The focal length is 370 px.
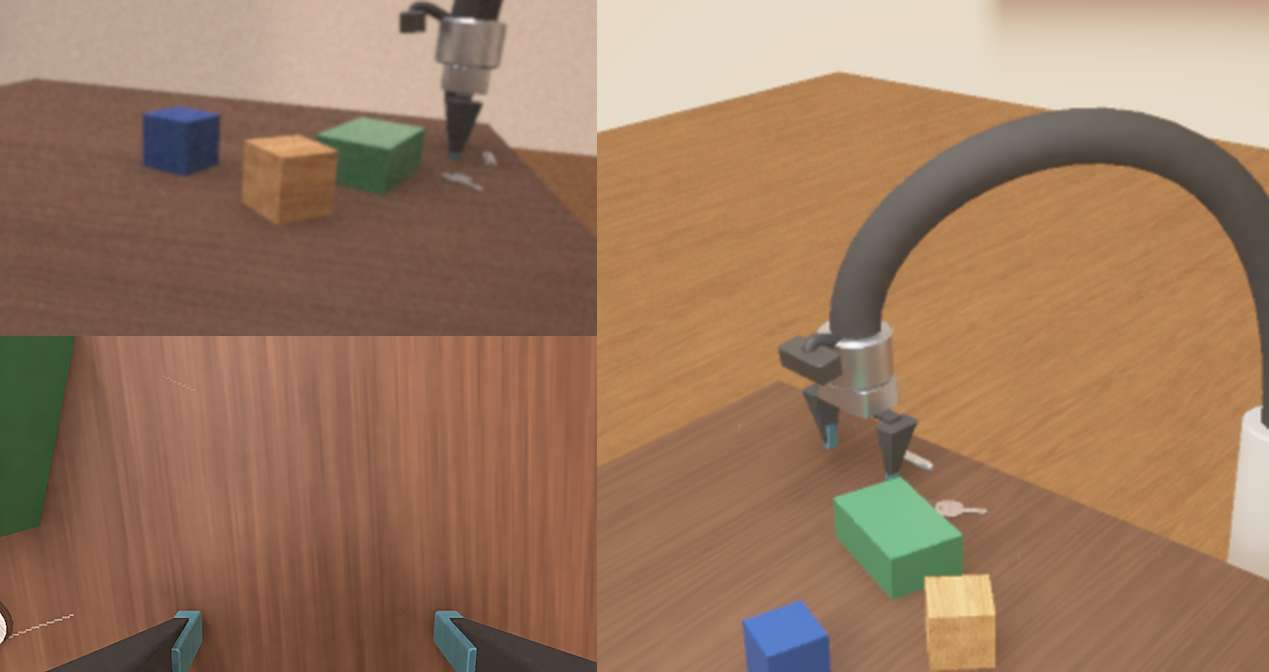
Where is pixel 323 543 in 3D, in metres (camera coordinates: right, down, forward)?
(0.009, 0.014, 0.136)

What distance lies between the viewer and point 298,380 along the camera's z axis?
0.420ft

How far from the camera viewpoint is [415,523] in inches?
5.34

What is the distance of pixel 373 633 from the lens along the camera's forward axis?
141mm

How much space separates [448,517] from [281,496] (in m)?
0.062

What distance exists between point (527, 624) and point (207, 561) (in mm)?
124

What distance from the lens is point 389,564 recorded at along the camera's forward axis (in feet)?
0.451

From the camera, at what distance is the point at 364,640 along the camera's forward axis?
0.464 feet

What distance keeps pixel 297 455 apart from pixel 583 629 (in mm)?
129

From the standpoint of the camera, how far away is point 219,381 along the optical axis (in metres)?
0.128

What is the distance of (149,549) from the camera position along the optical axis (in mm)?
136

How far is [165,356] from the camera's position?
0.126 meters

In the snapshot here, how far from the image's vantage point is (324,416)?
0.426ft

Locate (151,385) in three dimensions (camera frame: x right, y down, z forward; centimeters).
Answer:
(-5.1, -4.1, 12.8)

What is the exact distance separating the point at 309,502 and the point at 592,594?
0.371ft

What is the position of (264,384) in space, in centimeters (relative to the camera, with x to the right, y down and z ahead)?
(-1.2, -4.2, 12.8)
